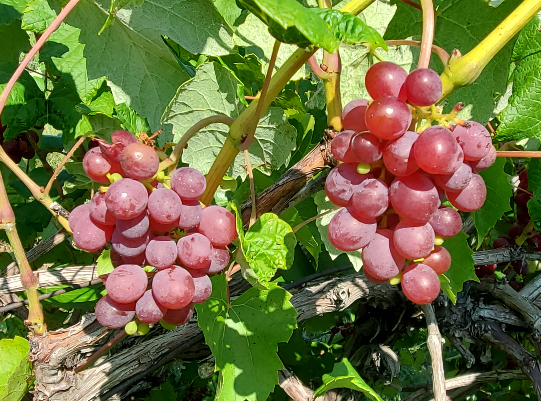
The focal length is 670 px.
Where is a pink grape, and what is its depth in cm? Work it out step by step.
Location: (414, 197)
Opposite edges: (393, 182), (434, 211)
Size in pixels = sqrt((434 - 393)^2 + (211 - 182)^2) = 50 px
Physical size ≈ 1.9 cm
Depth = focal length * physical size / size in pixels = 670 * 1.9 / 50 = 25.5 cm
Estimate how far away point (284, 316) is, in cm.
34.2
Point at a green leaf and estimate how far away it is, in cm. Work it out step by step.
Location: (214, 136)
Opposite edges: (176, 93), (288, 162)
Size in pixels = sqrt((288 - 176)^2 + (162 - 93)^2) = 132 px
Physical size ≈ 6.6 cm
Depth = focal length * physical size / size in pixels = 670 * 6.6 / 132 = 33.5 cm
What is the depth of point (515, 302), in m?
0.43
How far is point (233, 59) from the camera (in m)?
0.37
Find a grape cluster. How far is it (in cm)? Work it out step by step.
Location: (404, 180)
Opposite edges: (404, 71), (404, 294)
Size in pixels = 294 - 71 = 223 px
Physical size ≈ 8.6 cm
Depth = focal length * physical size / size in pixels = 670 * 8.6 / 223 = 25.8 cm
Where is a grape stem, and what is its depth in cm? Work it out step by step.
Location: (189, 136)
Opposite edges: (158, 167), (220, 115)
Size in pixels = sqrt((220 - 158)^2 + (167 - 115)^2) = 81 px
Physical size ≈ 3.4 cm
Depth = focal length * physical size / size in pixels = 670 * 3.4 / 81 = 28.1 cm
